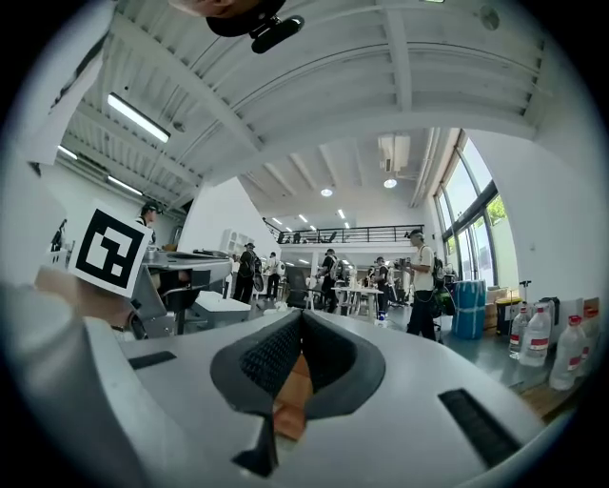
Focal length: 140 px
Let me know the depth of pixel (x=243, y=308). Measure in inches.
Around 44 in
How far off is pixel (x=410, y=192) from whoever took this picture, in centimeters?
Around 544 cm
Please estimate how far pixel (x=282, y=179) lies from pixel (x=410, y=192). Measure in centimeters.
Around 609 cm
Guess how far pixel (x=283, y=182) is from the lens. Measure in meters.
Around 6.85 m
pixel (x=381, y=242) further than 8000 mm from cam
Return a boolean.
False
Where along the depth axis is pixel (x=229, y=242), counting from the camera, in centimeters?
Around 359 cm
